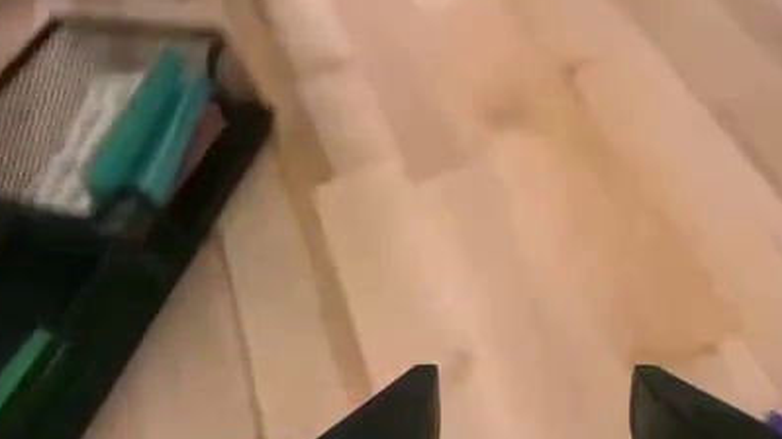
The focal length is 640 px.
- Is it a move to the right to line the TCP up with the organizer at (22, 257)? Write 1 for yes and 0 for no.
= 0
- What's the forward offset of the organizer at (22, 257) from the fingertips along the tool axis, in mm? Just the number.
= 161
